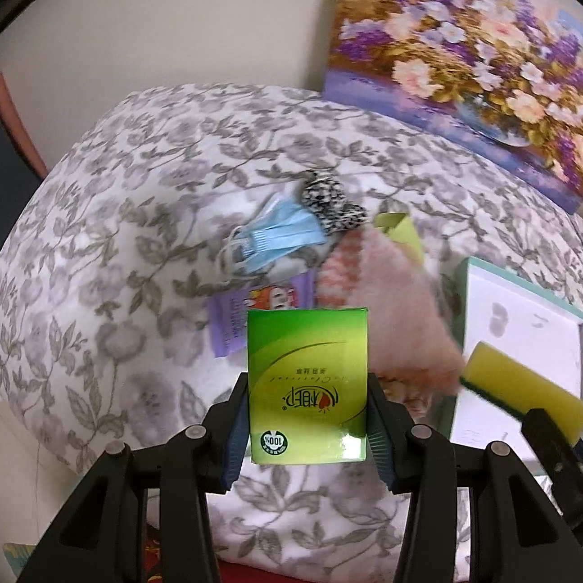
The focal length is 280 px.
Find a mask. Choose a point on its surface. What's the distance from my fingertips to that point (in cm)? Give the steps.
Where the fingertips would meet: at (304, 381), depth ≈ 13.1 cm
Mask: at (284, 226), depth ≈ 26.8 cm
Ahead = object depth − fingertip depth = 26.8 − 13.1 = 13.7 cm
Right of the fingertips ≈ -2.0 cm
Down from the fingertips ≈ -11.7 cm
Total distance = √(ahead² + right² + down²) = √(13.7² + (-2.0)² + (-11.7)²) = 18.1 cm
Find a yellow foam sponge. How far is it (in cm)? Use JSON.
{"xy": [512, 386], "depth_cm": 12.0}
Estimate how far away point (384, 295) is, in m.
0.217
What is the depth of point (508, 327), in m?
0.274
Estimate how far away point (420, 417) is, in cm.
22.0
